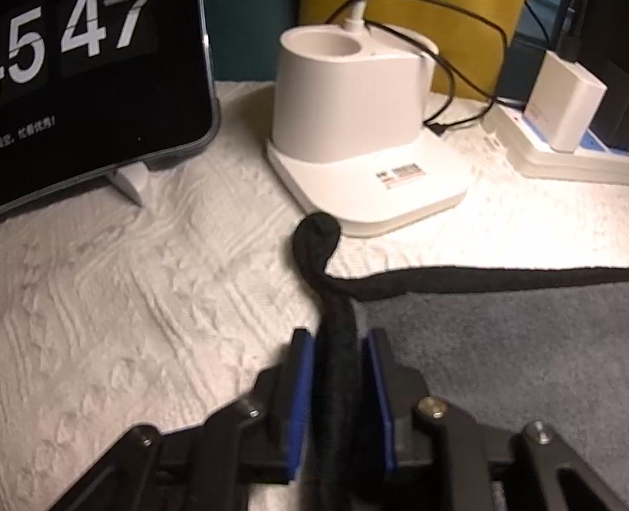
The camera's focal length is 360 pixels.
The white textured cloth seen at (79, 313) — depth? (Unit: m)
0.130 metres or so.
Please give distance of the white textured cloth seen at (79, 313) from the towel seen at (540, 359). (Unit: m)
My estimate is 0.197 metres.
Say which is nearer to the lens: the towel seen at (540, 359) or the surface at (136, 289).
the towel seen at (540, 359)
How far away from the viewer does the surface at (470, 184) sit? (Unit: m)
It's roughly 0.194 metres from the lens.
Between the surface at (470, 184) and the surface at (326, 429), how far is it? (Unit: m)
Estimated: 0.161 metres.
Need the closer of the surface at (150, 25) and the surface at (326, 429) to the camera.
The surface at (326, 429), it seems.
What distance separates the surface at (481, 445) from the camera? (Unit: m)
The depth is 0.060 metres.
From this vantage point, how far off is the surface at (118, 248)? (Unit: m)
Somewhere near 0.152 metres.
